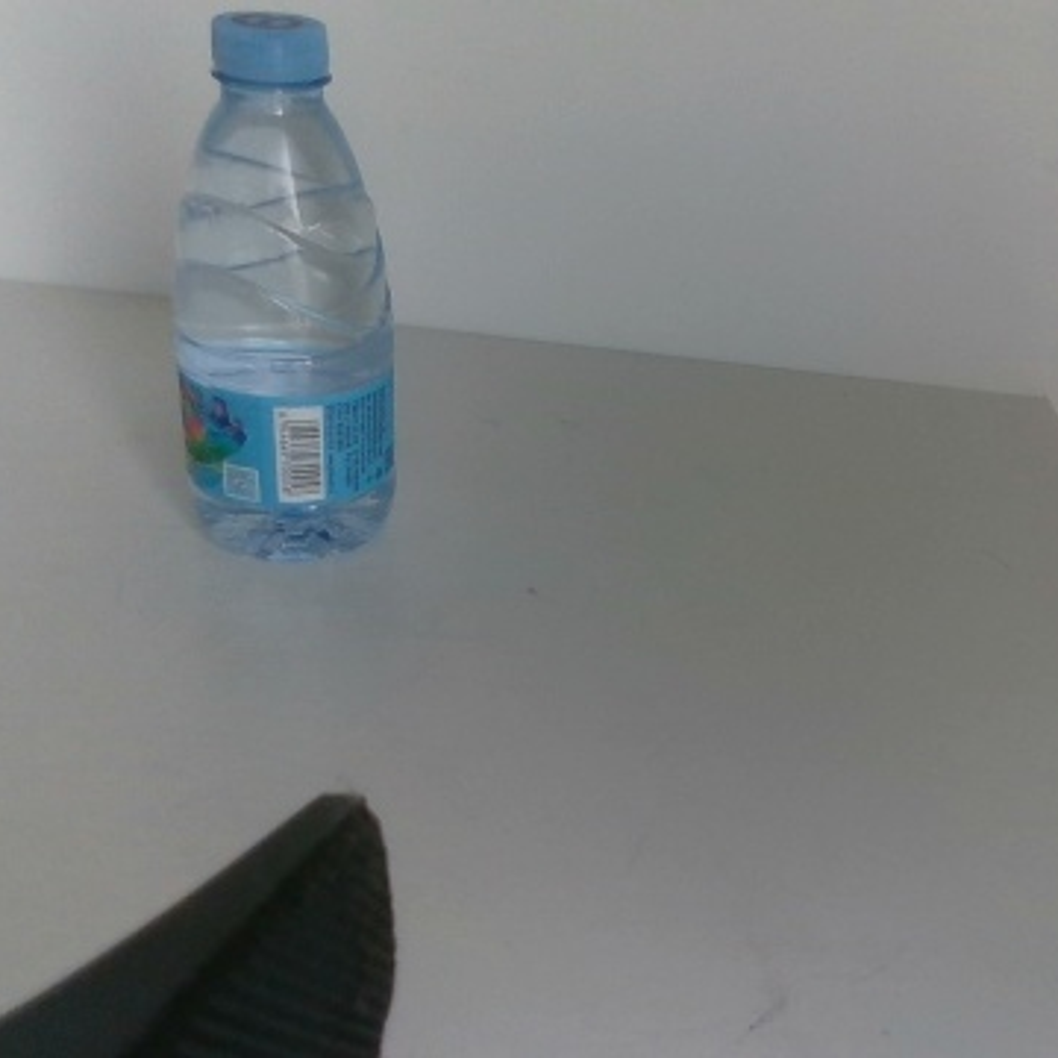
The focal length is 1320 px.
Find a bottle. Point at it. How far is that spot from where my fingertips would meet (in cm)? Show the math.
Where the fingertips would meet: pixel (789, 894), depth ≈ 11.9 cm
Bottle: pixel (277, 295), depth ≈ 40.2 cm
Ahead = object depth - fingertip depth = 40.2 - 11.9 = 28.3 cm
Right of the fingertips ≈ -13.7 cm
Down from the fingertips ≈ -10.5 cm
Straight-line distance = √(ahead² + right² + down²) = √(28.3² + (-13.7)² + (-10.5)²) = 33.1 cm
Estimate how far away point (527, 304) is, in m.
0.637
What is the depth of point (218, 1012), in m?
0.084
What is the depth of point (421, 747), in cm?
36.8
